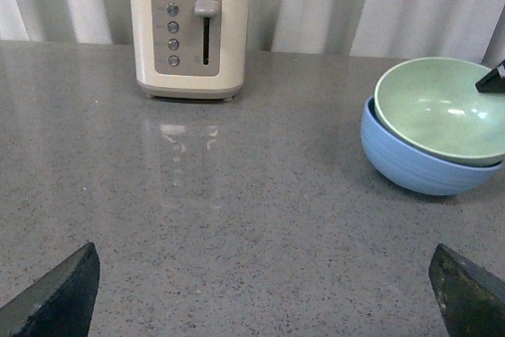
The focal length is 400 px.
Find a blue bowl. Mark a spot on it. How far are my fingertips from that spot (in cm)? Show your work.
Where the fingertips would meet: at (258, 258), depth ≈ 10.2 cm
Blue bowl: at (413, 168), depth ≈ 33.9 cm
Forward = object depth - fingertip depth = 33.9 - 10.2 = 23.7 cm
Right of the fingertips ≈ 15.4 cm
Down from the fingertips ≈ -2.6 cm
Distance = √(forward² + right² + down²) = √(23.7² + 15.4² + (-2.6)²) = 28.4 cm
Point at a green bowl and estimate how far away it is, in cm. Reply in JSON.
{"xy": [428, 101], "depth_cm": 41.7}
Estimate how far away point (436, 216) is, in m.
0.36
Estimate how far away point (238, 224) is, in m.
0.34
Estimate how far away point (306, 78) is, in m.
0.68
